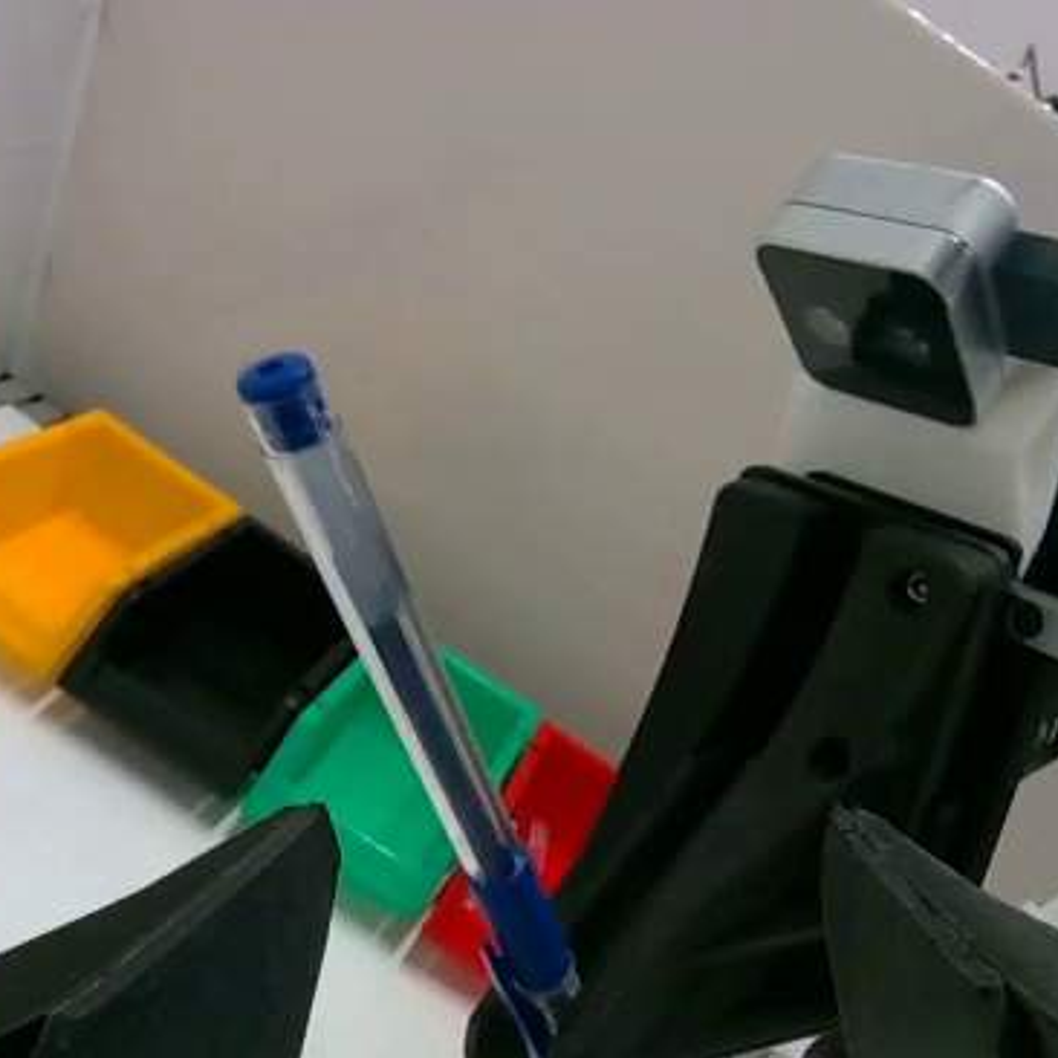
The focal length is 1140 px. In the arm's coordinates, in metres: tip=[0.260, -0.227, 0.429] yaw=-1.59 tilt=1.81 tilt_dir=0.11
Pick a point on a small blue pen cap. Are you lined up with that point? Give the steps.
Small blue pen cap: at (276, 388)
Going straight down, the gripper lands: below the image
Error right in the image ≈ -0.053 m
Error up in the image ≈ -0.001 m
Image right, in the arm's axes = (cos(yaw), sin(yaw)) = (cos(-1.59), sin(-1.59)) = (-0.019, -1.000)
Image up, in the arm's axes = (-sin(yaw), cos(yaw)) = (1.000, -0.019)
Move = error right * image right + error up * image up = -0.053 * (-0.019, -1.000) + (-0.001) * (1.000, -0.019) = (0.000, 0.053) m
Target = tip + move = (0.260, -0.227) + (0.000, 0.053) = (0.260, -0.174) m
Distance to move = sqrt(0.000^2 + 0.053^2) = 0.053 m
Lined up (within 0.02 m)? 0.053 >= 0.02, so no
